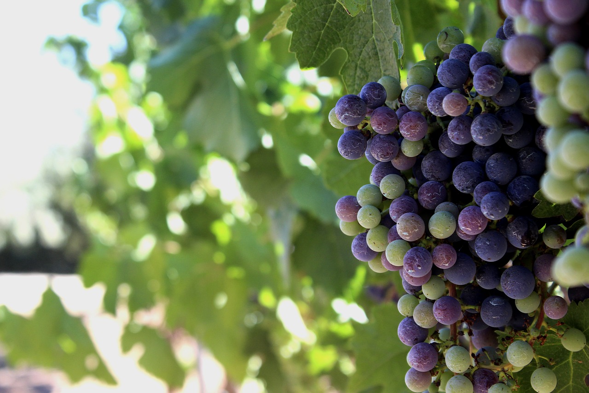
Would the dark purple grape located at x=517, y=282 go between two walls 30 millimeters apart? Yes
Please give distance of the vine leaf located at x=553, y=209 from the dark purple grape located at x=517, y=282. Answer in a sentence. It comes to 30 millimeters.
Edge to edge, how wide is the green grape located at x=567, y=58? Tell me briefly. Somewhere near 11 millimeters.
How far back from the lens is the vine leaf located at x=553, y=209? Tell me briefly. 265 millimeters from the camera.
